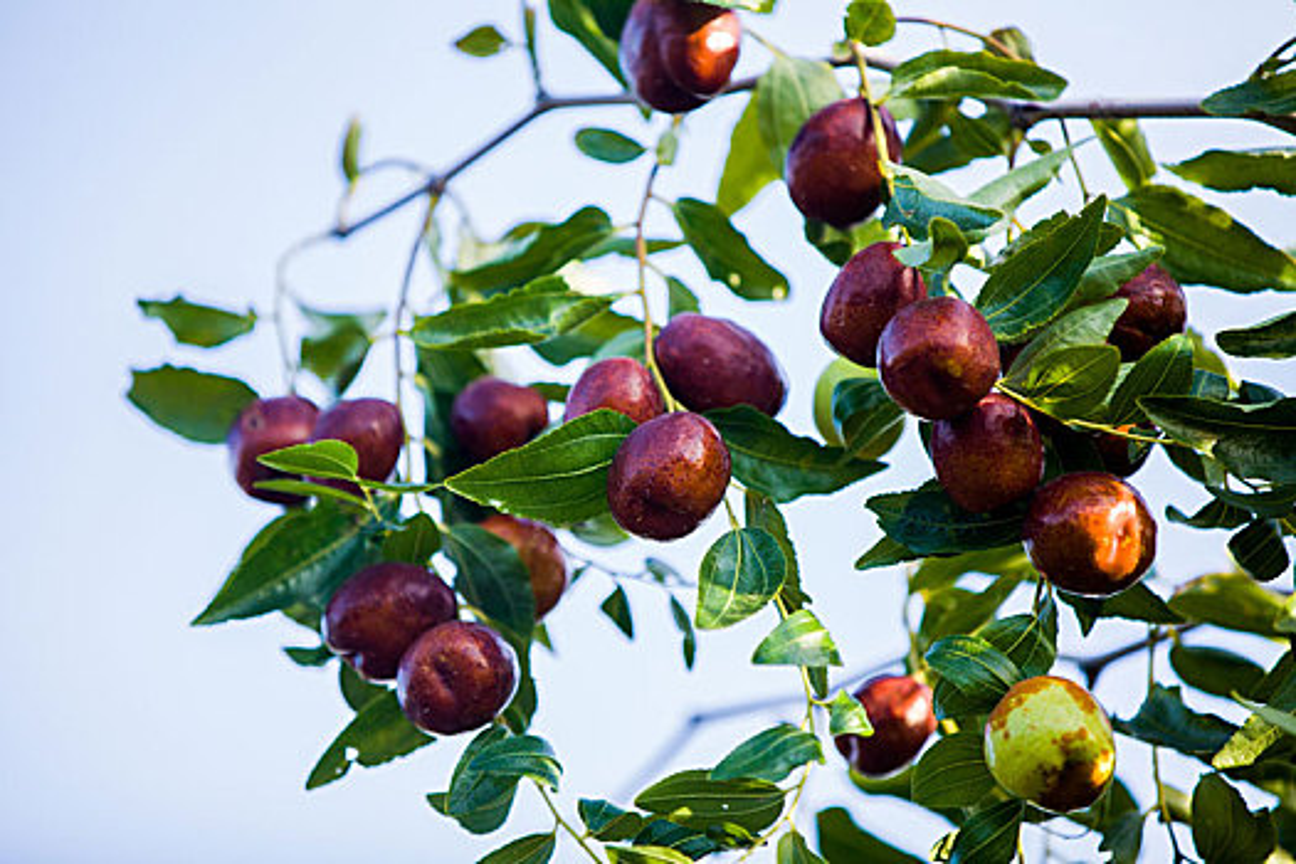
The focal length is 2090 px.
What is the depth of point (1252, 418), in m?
0.40
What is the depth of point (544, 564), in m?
0.52
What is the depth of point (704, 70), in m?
0.48
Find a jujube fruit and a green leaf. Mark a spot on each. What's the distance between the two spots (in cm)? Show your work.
Jujube fruit: at (1050, 744), depth ~ 38.8 cm
Green leaf: at (512, 317), depth ~ 46.2 cm
Difference in the image plane ~ 13.4 cm
Depth difference = 46.2 - 38.8 = 7.4 cm
Straight-line distance = sqrt(difference in the image plane**2 + depth difference**2) = sqrt(13.4**2 + 7.4**2) = 15.3 cm
